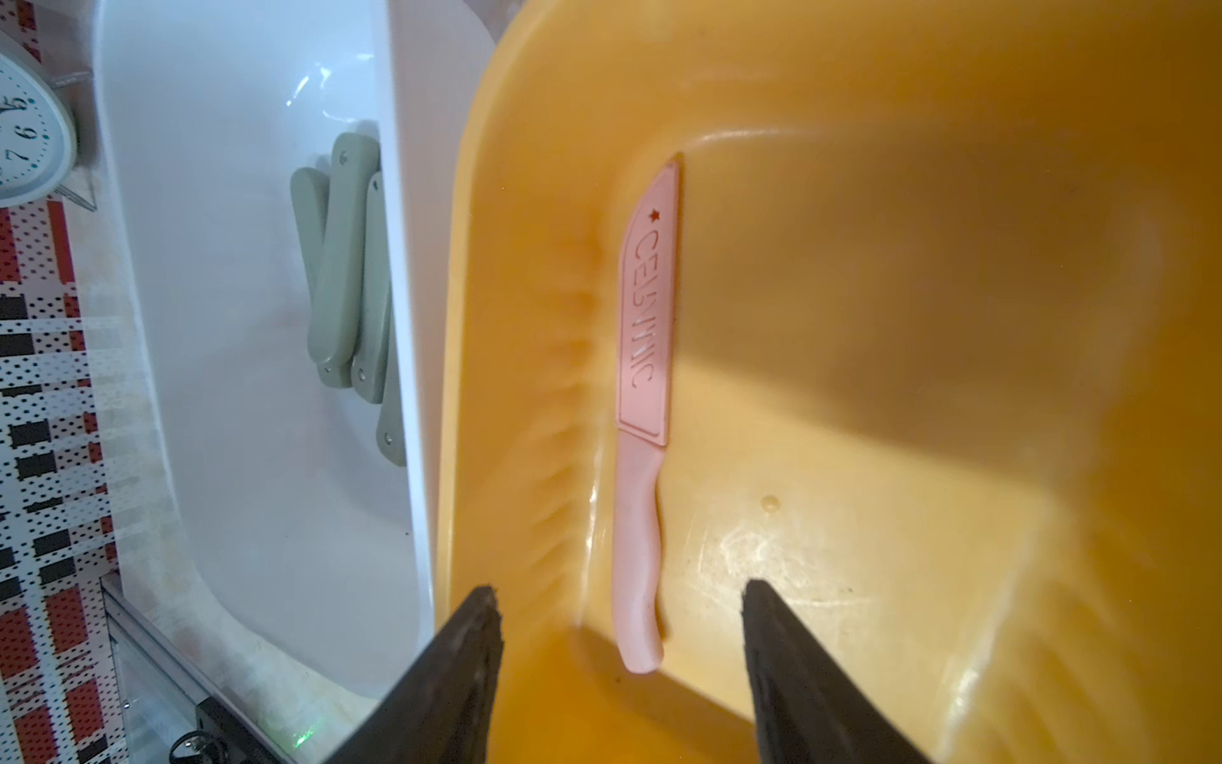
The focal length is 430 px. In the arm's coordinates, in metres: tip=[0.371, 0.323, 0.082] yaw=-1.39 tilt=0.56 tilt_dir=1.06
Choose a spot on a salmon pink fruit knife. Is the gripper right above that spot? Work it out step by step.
Salmon pink fruit knife: pixel (639, 424)
Where the gripper would land: (695, 504)
Offset right in the image ~ -0.021 m
Offset up in the image ~ 0.026 m
Image right, in the arm's axes = (cos(yaw), sin(yaw)) = (cos(-1.39), sin(-1.39)) = (0.180, -0.984)
Image up, in the arm's axes = (-sin(yaw), cos(yaw)) = (0.984, 0.180)
Move = offset right * image right + offset up * image up = -0.021 * (0.180, -0.984) + 0.026 * (0.984, 0.180) = (0.022, 0.025) m
Goal = tip + move = (0.371, 0.323) + (0.022, 0.025) = (0.393, 0.348) m
Length of the move = sqrt(0.022**2 + 0.025**2) = 0.033 m
Lined up (within 0.02 m)? 0.033 >= 0.02, so no
